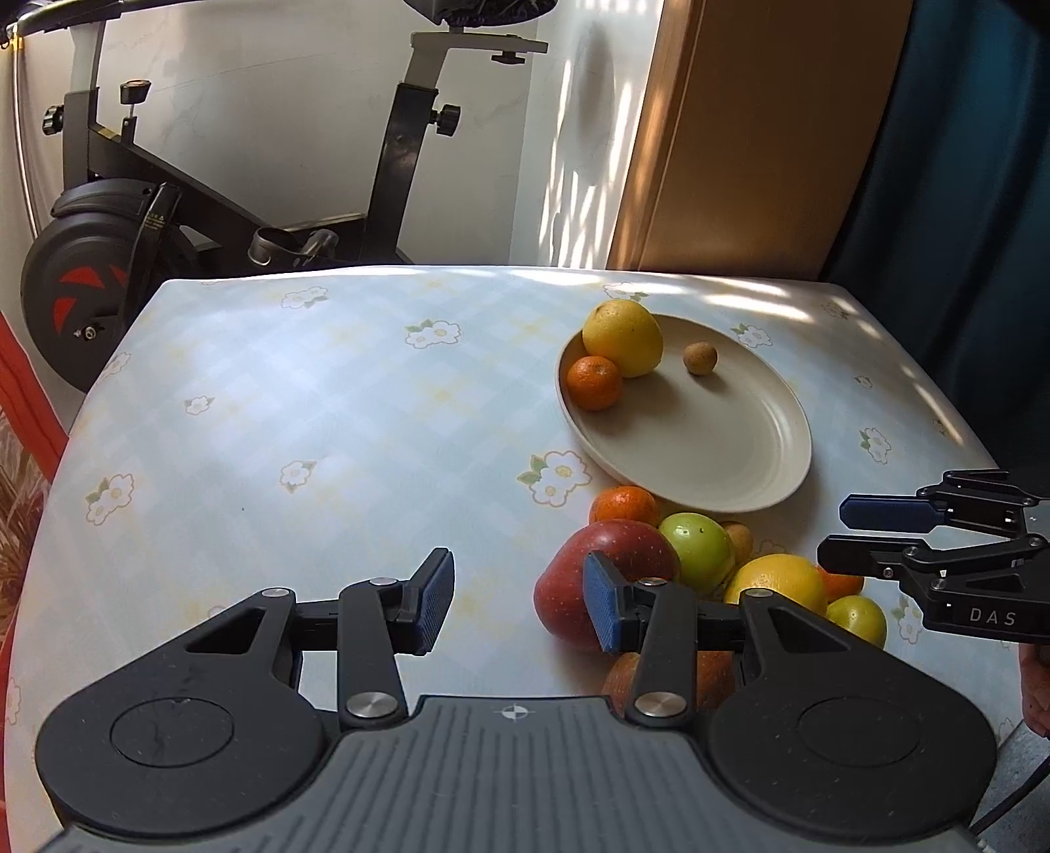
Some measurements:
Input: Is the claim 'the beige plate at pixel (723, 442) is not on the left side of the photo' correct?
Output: yes
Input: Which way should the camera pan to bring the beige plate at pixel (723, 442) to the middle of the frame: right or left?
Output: right
